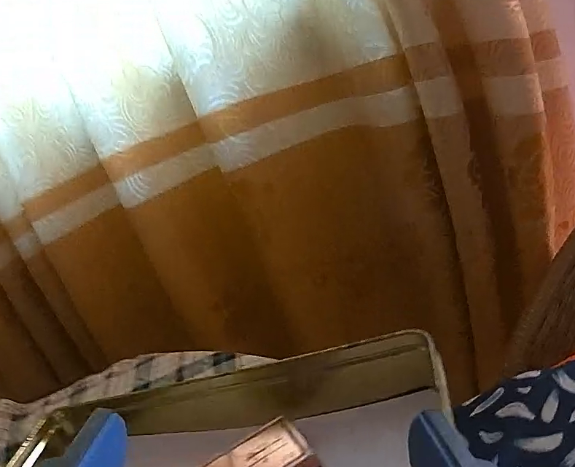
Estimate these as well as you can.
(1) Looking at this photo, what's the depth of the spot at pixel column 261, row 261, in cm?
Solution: roughly 55.7 cm
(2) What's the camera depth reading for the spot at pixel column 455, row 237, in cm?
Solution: roughly 44.4 cm
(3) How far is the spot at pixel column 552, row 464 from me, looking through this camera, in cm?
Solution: roughly 22.2 cm
